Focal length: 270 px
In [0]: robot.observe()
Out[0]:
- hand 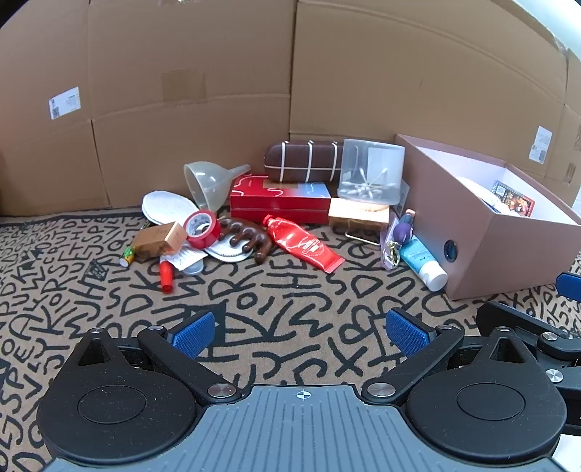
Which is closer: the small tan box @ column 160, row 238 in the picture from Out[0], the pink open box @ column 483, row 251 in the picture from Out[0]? The pink open box.
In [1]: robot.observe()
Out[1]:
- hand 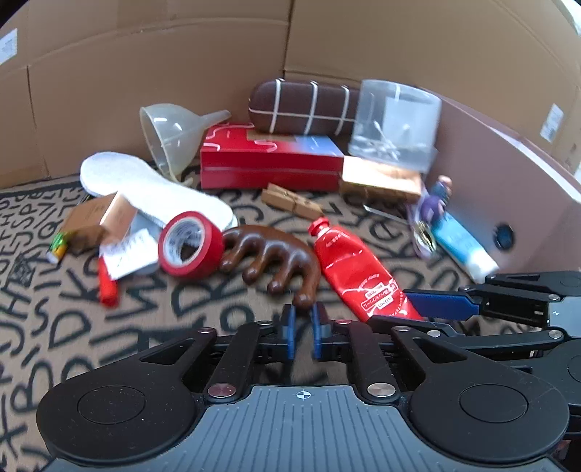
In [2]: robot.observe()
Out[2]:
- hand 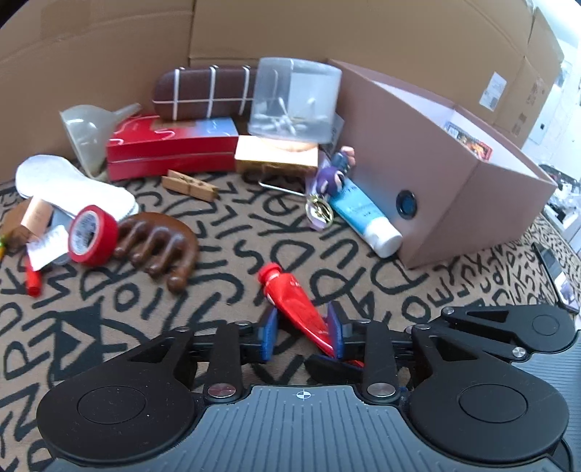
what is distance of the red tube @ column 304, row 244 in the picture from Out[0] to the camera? 34.2 cm.
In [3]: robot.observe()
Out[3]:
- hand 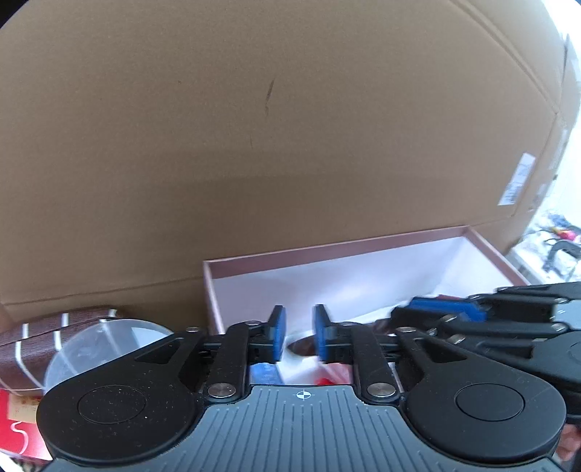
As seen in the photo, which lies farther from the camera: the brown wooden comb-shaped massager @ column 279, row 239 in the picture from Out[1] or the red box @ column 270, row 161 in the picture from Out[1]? The red box.
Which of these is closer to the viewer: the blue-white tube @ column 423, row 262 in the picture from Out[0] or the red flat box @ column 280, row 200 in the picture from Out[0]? The blue-white tube.
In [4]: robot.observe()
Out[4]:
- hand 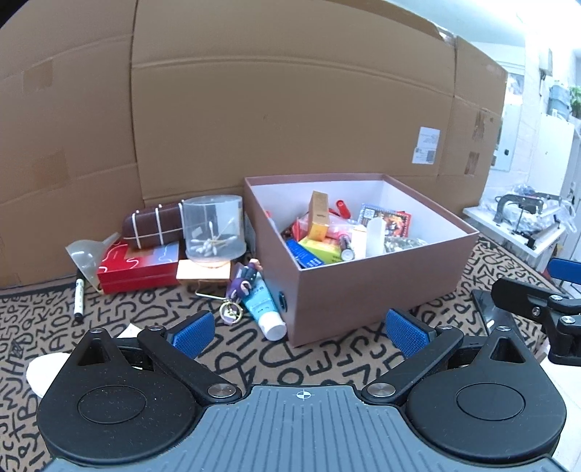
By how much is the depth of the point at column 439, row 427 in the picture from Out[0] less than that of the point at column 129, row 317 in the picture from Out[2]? 11.0 cm.
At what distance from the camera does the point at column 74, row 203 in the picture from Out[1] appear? 22.9 cm.
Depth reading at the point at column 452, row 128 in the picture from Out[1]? 25.3 cm.
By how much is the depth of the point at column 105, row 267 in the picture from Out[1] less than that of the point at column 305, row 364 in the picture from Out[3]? 6.4 cm.
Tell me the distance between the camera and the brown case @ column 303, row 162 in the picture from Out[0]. 39.2 cm.
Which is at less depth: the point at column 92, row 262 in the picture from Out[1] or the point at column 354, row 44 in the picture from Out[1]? The point at column 92, row 262 in the picture from Out[1].
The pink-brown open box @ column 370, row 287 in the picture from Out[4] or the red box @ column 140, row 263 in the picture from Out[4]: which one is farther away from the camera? The red box.
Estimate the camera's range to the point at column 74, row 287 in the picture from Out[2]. 15.6 cm.
